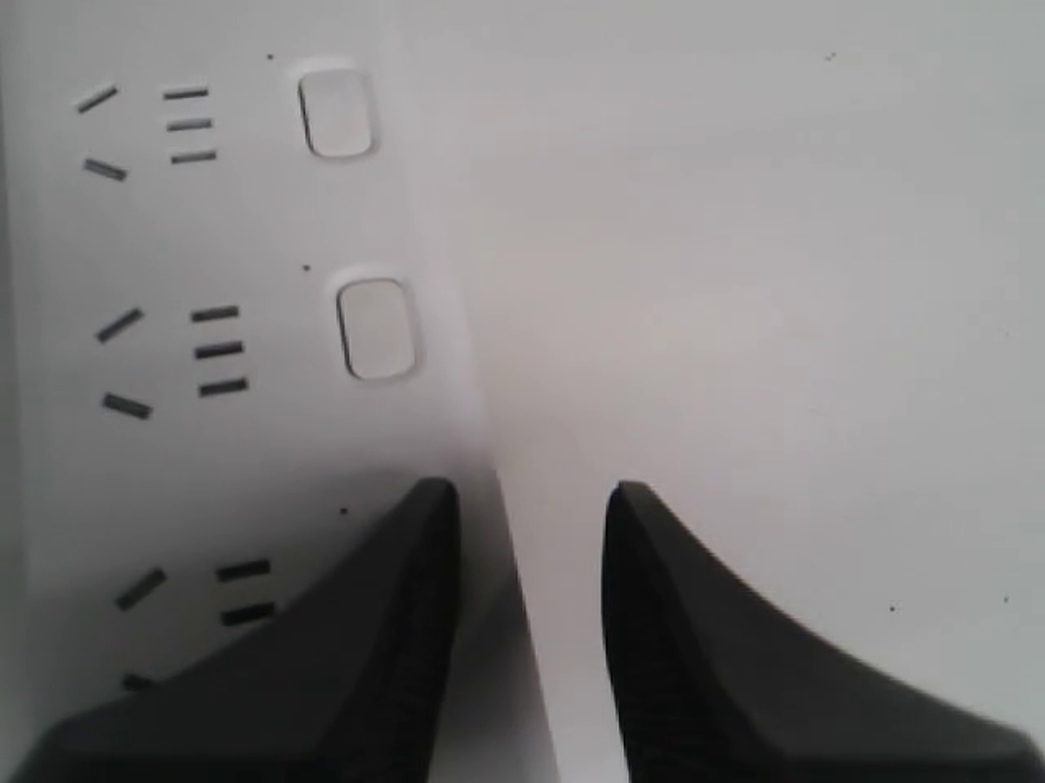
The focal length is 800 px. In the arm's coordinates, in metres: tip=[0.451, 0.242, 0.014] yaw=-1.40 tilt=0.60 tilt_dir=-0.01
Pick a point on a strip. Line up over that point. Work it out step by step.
Strip: pixel (139, 591)
Spot straight below the gripper: (526, 580)
Gap right in the image ≈ -0.055 m
Gap up in the image ≈ -0.002 m
Image right, in the arm's axes = (cos(yaw), sin(yaw)) = (cos(-1.40), sin(-1.40)) = (0.170, -0.985)
Image up, in the arm's axes = (-sin(yaw), cos(yaw)) = (0.985, 0.170)
Move = gap right × image right + gap up × image up = -0.055 × (0.170, -0.985) + (-0.002) × (0.985, 0.170) = (-0.011, 0.054) m
New position = tip + move = (0.451, 0.242) + (-0.011, 0.054) = (0.440, 0.296) m
Distance to move = √((-0.011)² + 0.054²) = 0.055 m
Lined up already (within 0.02 m)? 0.055 ≥ 0.02, so no
